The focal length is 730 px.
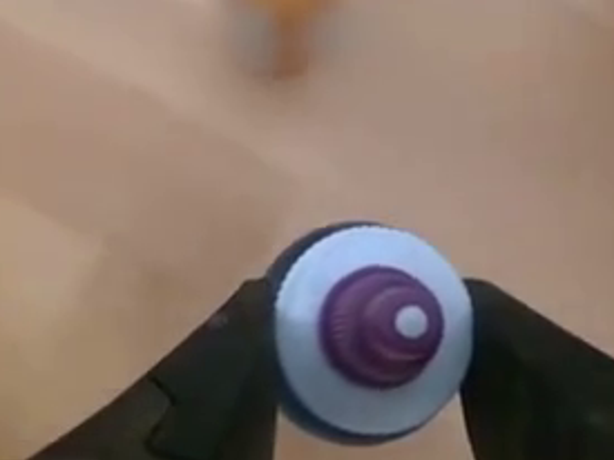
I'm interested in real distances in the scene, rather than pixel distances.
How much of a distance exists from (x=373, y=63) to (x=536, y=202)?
0.069 m

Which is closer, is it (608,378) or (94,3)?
(608,378)

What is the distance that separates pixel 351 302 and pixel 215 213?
143 mm

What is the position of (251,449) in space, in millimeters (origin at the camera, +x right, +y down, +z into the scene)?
(-6, 22, 74)

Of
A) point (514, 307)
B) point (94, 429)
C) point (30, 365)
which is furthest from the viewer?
point (30, 365)

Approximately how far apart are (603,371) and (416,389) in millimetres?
27

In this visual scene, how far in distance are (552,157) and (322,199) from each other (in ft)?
0.250

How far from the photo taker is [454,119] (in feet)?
0.761

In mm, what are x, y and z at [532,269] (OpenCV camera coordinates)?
(73, 12, 233)

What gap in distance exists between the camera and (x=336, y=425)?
9.5 centimetres

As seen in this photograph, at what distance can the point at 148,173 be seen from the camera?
228 mm

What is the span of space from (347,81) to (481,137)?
0.047 m

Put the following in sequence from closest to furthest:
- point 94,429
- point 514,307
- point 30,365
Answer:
point 94,429 < point 514,307 < point 30,365

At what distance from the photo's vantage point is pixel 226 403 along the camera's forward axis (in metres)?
0.067

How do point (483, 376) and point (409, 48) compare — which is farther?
point (409, 48)

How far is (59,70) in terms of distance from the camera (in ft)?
0.743

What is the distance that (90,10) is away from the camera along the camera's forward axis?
0.227 m

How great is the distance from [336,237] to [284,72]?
0.137m

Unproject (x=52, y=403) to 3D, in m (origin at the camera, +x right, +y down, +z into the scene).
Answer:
(-0.079, 0.054, 0.226)

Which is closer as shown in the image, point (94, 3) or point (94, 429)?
point (94, 429)

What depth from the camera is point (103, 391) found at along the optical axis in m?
0.227

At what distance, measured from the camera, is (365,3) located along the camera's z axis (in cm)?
23.1

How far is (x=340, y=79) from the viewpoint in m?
0.231
